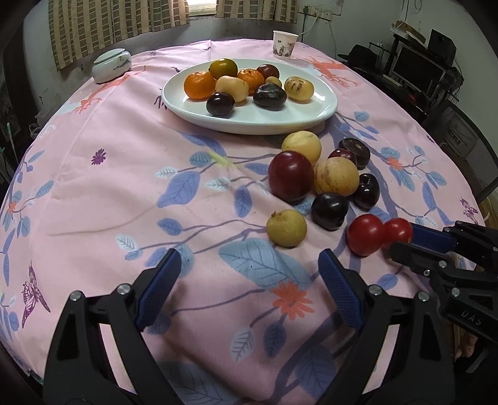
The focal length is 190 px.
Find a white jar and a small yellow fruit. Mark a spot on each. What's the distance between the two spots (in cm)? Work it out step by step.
White jar: at (113, 64), depth: about 34.2 cm
Small yellow fruit: at (305, 142), depth: about 16.4 cm
Offset in the image plane: about 55.7 cm
Depth offset = 34.2 - 16.4 = 17.8 cm
Total distance = sqrt(offset in the image plane^2 + depth offset^2) = sqrt(55.7^2 + 17.8^2) = 58.5 cm
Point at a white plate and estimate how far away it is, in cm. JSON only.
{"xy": [241, 124], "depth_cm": 17.1}
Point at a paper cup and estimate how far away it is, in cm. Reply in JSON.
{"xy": [284, 41], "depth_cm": 38.7}
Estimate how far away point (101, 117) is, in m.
0.241
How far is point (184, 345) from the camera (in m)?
0.084
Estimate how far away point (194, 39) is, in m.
0.826
